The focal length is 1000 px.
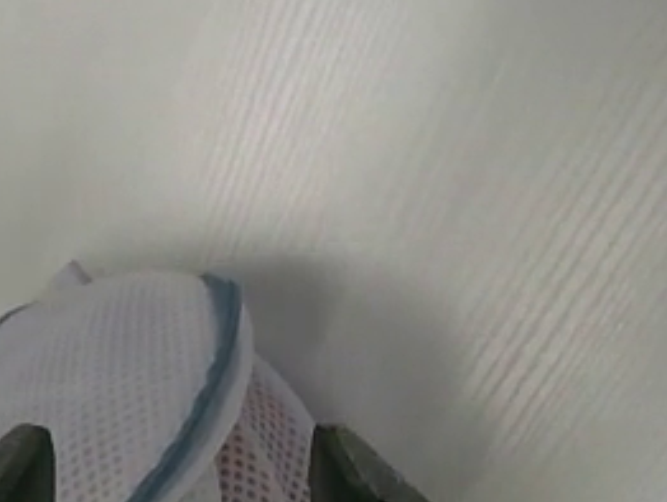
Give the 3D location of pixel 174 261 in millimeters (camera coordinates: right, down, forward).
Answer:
(-59, 4, 365)

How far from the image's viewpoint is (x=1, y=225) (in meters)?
0.411

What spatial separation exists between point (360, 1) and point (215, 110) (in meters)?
0.065

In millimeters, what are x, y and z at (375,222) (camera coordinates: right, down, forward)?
(13, -9, 322)

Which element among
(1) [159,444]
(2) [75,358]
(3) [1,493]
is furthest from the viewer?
(2) [75,358]

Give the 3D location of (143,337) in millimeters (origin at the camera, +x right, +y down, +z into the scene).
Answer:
(-53, 24, 276)

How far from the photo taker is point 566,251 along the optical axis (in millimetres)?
292

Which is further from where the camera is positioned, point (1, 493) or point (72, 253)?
point (72, 253)

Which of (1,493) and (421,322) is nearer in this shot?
(1,493)

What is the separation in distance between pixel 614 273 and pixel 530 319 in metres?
0.027

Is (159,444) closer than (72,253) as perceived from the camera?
Yes

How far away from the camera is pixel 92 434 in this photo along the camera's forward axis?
0.830 ft

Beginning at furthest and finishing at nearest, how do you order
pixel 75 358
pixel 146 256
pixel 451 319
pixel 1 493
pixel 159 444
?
1. pixel 146 256
2. pixel 451 319
3. pixel 75 358
4. pixel 159 444
5. pixel 1 493

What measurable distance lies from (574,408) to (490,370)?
27 millimetres

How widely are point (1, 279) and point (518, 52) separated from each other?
0.238 meters

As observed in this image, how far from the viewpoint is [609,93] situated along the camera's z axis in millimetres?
283

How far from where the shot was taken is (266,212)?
1.123 ft

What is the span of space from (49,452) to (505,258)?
18.8 cm

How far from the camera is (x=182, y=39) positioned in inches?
13.95

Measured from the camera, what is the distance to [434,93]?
308 millimetres

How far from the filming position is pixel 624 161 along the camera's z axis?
0.282 meters

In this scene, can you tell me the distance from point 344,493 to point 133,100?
0.903ft

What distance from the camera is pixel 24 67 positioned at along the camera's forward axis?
0.395 metres
